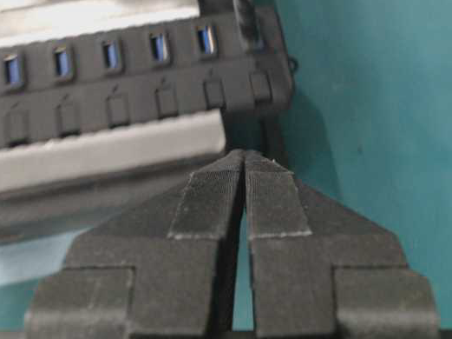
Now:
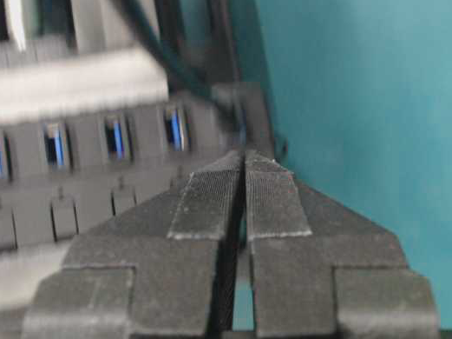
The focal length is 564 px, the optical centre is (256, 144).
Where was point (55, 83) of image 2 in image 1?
[109, 7]
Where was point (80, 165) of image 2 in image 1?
[130, 67]
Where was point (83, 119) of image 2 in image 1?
[132, 33]
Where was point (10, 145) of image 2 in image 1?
[75, 51]
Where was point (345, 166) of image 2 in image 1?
[348, 96]
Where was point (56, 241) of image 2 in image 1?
[112, 127]
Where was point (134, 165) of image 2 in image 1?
[174, 67]
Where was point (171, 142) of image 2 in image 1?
[202, 50]
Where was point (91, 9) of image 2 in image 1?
out of view
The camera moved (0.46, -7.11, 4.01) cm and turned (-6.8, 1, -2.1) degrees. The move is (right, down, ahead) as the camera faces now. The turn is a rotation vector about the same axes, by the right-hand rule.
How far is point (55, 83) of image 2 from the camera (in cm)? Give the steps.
Same point in image 1: (109, 7)
Lens distortion: small
Without the rotation = (109, 7) rotated by (6.8, -1, 2.1) degrees = (99, -73)
Disparity in y = -73 - 83 = -156 px
Pixels from centre = -73 - 144 = -217 px
Depth = (focal length · move down - pixels from centre · move ahead) / disparity = (564 · (-7.11) - (-217) · 4.01) / (-156) = (-4010.04 - (-870.17)) / (-156) = -3139.87 / (-156) = 20.1 cm
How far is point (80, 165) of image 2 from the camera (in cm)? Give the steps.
Same point in image 1: (130, 67)
Lens distortion: small
Without the rotation = (130, 67) rotated by (6.8, -1, 2.1) degrees = (121, -8)
Disparity in y = -8 - 165 = -173 px
Pixels from centre = -8 - 144 = -152 px
Depth = (focal length · move down - pixels from centre · move ahead) / disparity = (564 · (-7.11) - (-152) · 4.01) / (-173) = (-4010.04 - (-609.52)) / (-173) = -3400.52 / (-173) = 19.7 cm
